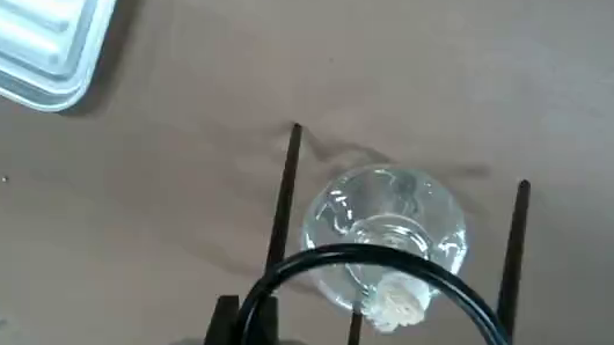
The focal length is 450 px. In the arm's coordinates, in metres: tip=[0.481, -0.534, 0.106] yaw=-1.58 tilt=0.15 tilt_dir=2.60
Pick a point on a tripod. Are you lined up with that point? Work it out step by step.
Tripod: pixel (380, 290)
Spot straight below the gripper: (275, 217)
Offset right in the picture ~ 0.045 m
Offset up in the picture ~ 0.011 m, ignoring height (the point only appears below the landing spot because of the viewpoint)
Picture right, in the arm's axes = (cos(yaw), sin(yaw)) = (cos(-1.58), sin(-1.58)) = (-0.009, -1.000)
Picture up, in the arm's axes = (-sin(yaw), cos(yaw)) = (1.000, -0.009)
Move = offset right * picture right + offset up * picture up = 0.045 * (-0.009, -1.000) + 0.011 * (1.000, -0.009) = (0.011, -0.045) m
New position = tip + move = (0.481, -0.534) + (0.011, -0.045) = (0.492, -0.579) m
Distance to move = sqrt(0.011**2 + (-0.045)**2) = 0.046 m
Lined up (within 0.02 m)? 0.046 >= 0.02, so no
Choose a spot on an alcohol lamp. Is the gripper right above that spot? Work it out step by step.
Alcohol lamp: pixel (386, 233)
Spot straight below the gripper: (275, 217)
Offset right in the picture ~ 0.055 m
Offset up in the picture ~ 0.009 m, ignoring height (the point only appears below the landing spot because of the viewpoint)
Picture right, in the arm's axes = (cos(yaw), sin(yaw)) = (cos(-1.58), sin(-1.58)) = (-0.009, -1.000)
Picture up, in the arm's axes = (-sin(yaw), cos(yaw)) = (1.000, -0.009)
Move = offset right * picture right + offset up * picture up = 0.055 * (-0.009, -1.000) + 0.009 * (1.000, -0.009) = (0.009, -0.055) m
New position = tip + move = (0.481, -0.534) + (0.009, -0.055) = (0.490, -0.589) m
Distance to move = sqrt(0.009**2 + (-0.055)**2) = 0.056 m
Lined up (within 0.02 m)? 0.056 >= 0.02, so no
